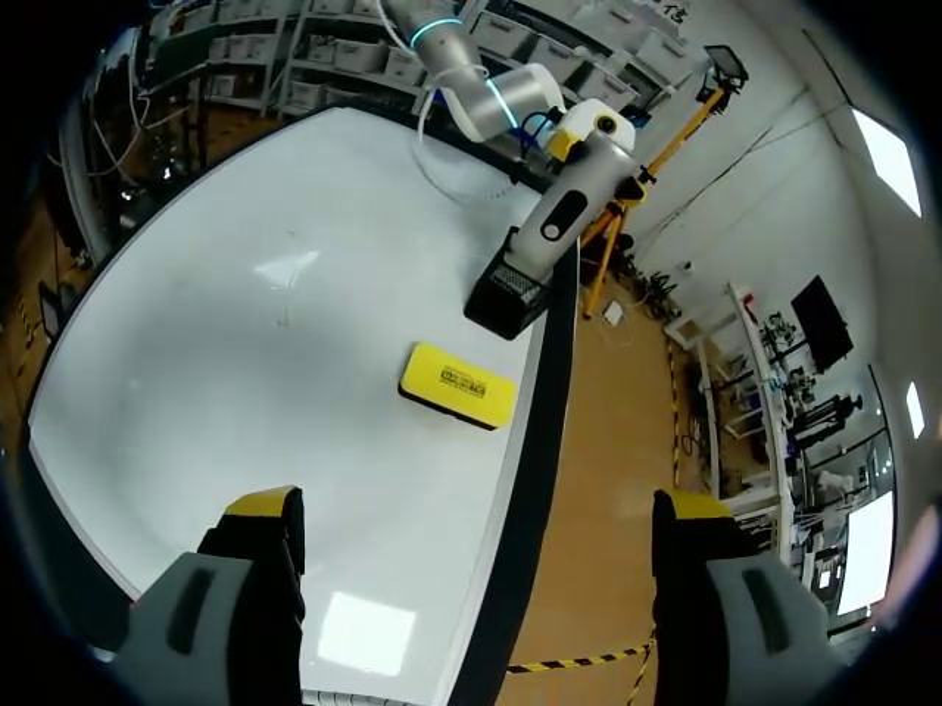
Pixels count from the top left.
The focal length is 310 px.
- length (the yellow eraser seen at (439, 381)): 11 centimetres
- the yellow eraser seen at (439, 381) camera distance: 29 centimetres
